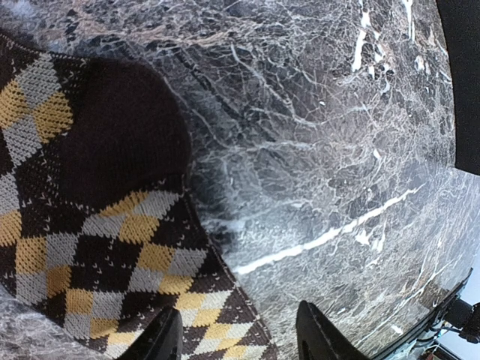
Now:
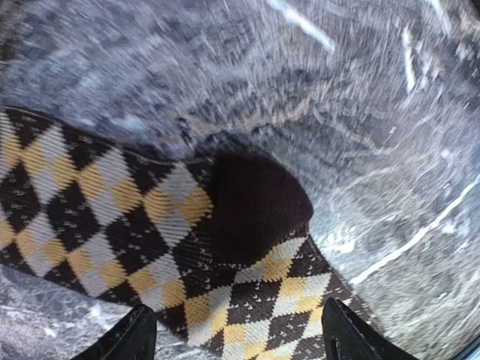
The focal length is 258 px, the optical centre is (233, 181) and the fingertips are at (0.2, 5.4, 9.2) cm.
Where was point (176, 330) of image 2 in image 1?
[4, 277]
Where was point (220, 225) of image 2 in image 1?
[76, 149]
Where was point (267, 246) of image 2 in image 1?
[125, 190]
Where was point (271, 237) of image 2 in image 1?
[133, 179]
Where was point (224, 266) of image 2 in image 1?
[71, 206]
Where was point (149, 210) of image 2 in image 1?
[1, 110]
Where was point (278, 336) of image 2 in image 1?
[134, 317]
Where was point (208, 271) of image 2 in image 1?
[52, 208]
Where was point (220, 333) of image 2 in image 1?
[62, 296]
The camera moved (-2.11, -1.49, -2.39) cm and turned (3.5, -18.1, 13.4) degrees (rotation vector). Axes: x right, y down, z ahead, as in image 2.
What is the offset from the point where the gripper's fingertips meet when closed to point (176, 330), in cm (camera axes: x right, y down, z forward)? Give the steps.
Same point in image 1: (4, 277)
Lens distortion: too large to triangulate
Estimated depth: about 10.0 cm
Right of the camera: about -2.5 cm
Down from the camera: about 6.7 cm
Offset = (right, down, depth) - fingertips = (-2.5, 6.7, 10.0) - (0.2, 5.4, 9.2) = (-2.7, 1.3, 0.8) cm
Between the fingers? maybe
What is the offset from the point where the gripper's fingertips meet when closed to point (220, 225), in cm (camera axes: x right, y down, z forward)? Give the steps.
Same point in image 1: (76, 149)
Lens distortion: too large to triangulate
Estimated depth: about 10.4 cm
Right of the camera = (x - centre x) * depth / focal length = (220 - 233) * 10.4 / 258 = -0.5 cm
Down from the camera = (y - centre y) * depth / focal length = (225 - 181) * 10.4 / 258 = 1.8 cm
Offset = (right, down, depth) - fingertips = (-0.5, 1.8, 10.4) - (0.2, 5.4, 9.2) = (-0.7, -3.6, 1.2) cm
Between the fingers? no
